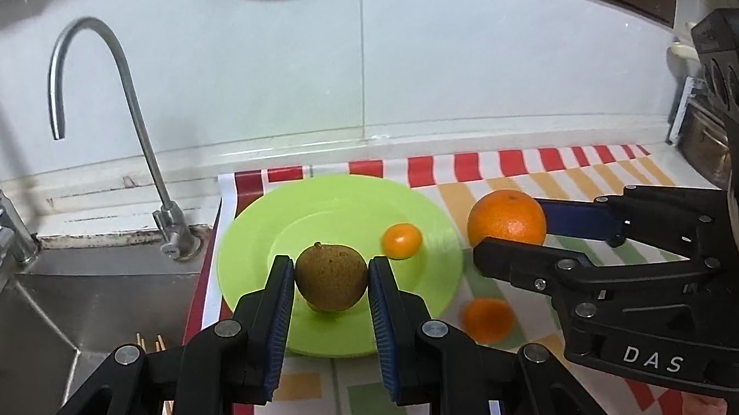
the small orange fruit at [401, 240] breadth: 4 cm
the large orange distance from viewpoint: 14 cm
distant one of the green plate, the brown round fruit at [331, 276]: the green plate
